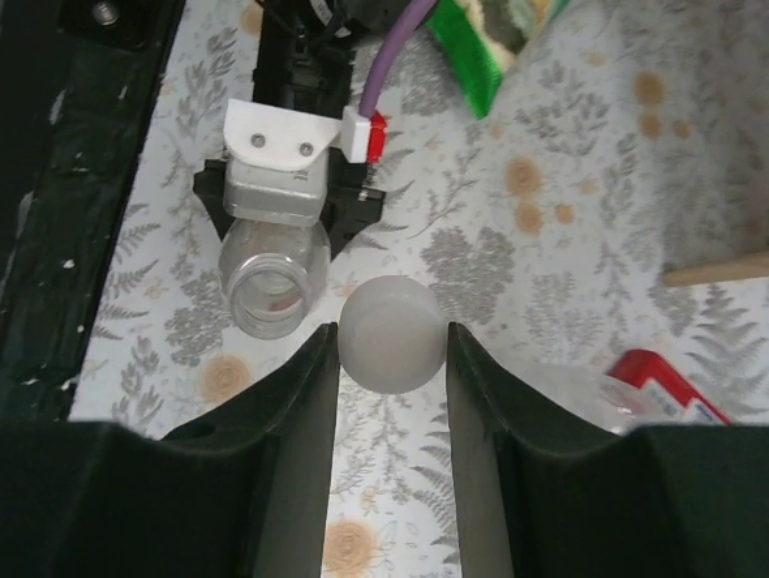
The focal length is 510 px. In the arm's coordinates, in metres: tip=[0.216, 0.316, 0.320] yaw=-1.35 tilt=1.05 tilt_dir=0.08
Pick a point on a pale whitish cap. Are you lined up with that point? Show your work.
Pale whitish cap: at (394, 326)
Where the gripper would land if lowered vertically: (391, 336)
Offset right in the picture ~ 0.001 m
Offset up in the picture ~ 0.003 m
Picture right, in the arm's axes = (cos(yaw), sin(yaw)) = (cos(-1.35), sin(-1.35)) = (0.219, -0.976)
Picture up, in the arm's axes = (-sin(yaw), cos(yaw)) = (0.976, 0.219)
Move = offset right * picture right + offset up * picture up = 0.001 * (0.219, -0.976) + 0.003 * (0.976, 0.219) = (0.003, 0.000) m
New position = tip + move = (0.216, 0.316) + (0.003, 0.000) = (0.219, 0.316) m
Distance to move = sqrt(0.003**2 + 0.000**2) = 0.003 m
Lined up (within 0.02 m)? 0.003 < 0.02, so yes
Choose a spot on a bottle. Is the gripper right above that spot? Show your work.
Bottle: at (273, 264)
Where the gripper would land if lowered vertically: (391, 336)
Offset right in the picture ~ -0.036 m
Offset up in the picture ~ 0.028 m
Picture right, in the arm's axes = (cos(yaw), sin(yaw)) = (cos(-1.35), sin(-1.35)) = (0.219, -0.976)
Picture up, in the arm's axes = (-sin(yaw), cos(yaw)) = (0.976, 0.219)
Move = offset right * picture right + offset up * picture up = -0.036 * (0.219, -0.976) + 0.028 * (0.976, 0.219) = (0.019, 0.041) m
New position = tip + move = (0.216, 0.316) + (0.019, 0.041) = (0.235, 0.357) m
Distance to move = sqrt(0.019**2 + 0.041**2) = 0.045 m
Lined up (within 0.02 m)? 0.045 >= 0.02, so no
